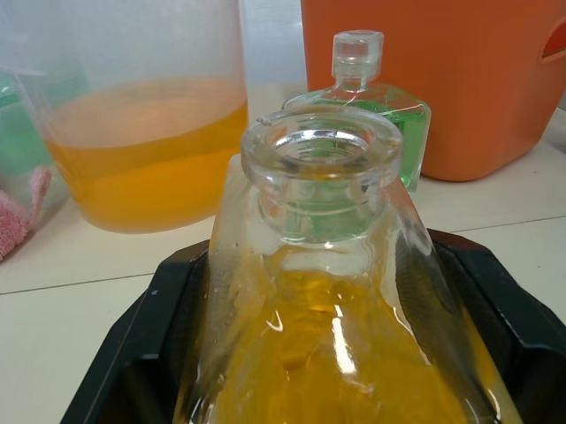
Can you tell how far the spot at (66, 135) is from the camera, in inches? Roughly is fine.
9in.

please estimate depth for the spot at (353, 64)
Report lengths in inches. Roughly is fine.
8in.

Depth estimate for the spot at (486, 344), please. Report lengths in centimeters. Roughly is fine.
6cm.

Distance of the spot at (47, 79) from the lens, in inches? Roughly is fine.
8in.

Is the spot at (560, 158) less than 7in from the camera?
No.

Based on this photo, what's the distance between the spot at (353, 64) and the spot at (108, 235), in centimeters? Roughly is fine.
22cm.

